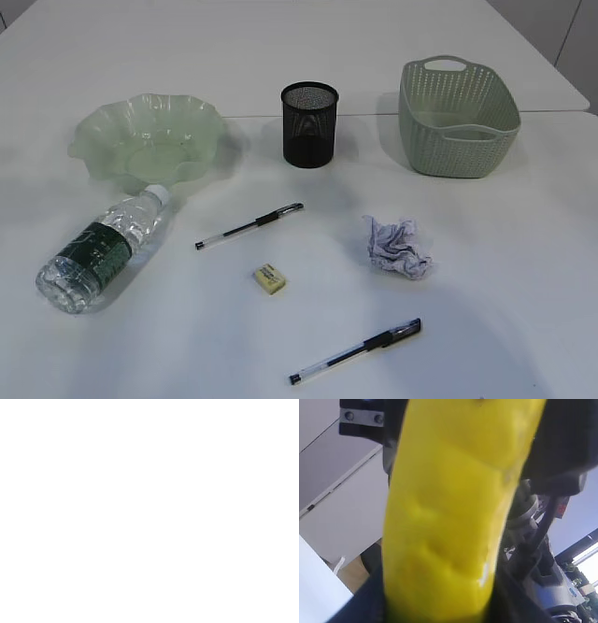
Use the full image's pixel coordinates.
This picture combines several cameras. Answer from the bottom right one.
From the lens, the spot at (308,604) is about 661 millimetres away.
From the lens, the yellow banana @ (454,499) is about 77 millimetres away.
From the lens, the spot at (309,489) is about 1809 millimetres away.
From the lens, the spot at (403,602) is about 85 millimetres away.
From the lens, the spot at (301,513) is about 1785 millimetres away.
